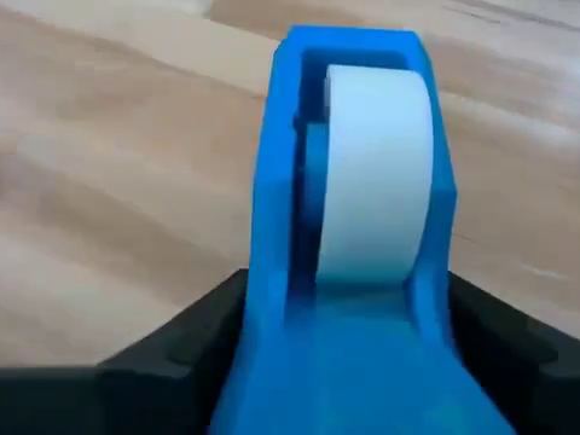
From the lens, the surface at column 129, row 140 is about 0.160 metres away.
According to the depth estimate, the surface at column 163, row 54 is 0.189 metres from the camera.
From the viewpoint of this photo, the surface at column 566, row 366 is 0.054 metres away.
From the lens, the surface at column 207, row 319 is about 0.073 metres away.
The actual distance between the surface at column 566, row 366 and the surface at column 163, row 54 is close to 0.195 metres.
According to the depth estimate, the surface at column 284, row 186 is 0.077 metres from the camera.
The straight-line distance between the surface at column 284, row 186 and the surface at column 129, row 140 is 0.107 metres.
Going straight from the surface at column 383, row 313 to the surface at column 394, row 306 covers 0.003 metres.
